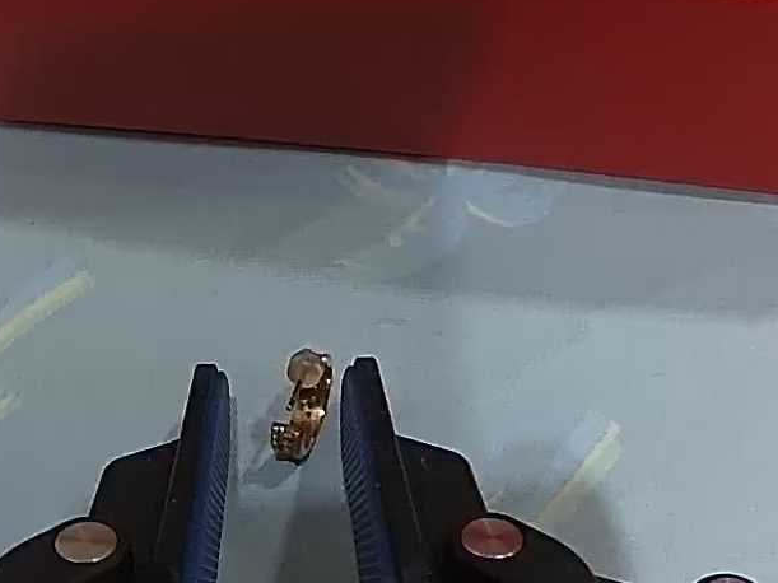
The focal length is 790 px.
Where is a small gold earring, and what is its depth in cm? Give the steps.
Position in the image: (304, 404)
Opposite edges: (287, 463), (318, 351)
Size in the image = sqrt((318 - 287)^2 + (463 - 351)^2) = 116 px
Actual size: about 1.9 cm
Distance from the camera = focal length * actual size / size in the image = 790 * 1.9 / 116 = 12.9 cm
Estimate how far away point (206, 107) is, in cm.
15.0
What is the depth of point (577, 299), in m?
0.129
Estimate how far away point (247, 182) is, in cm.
15.5
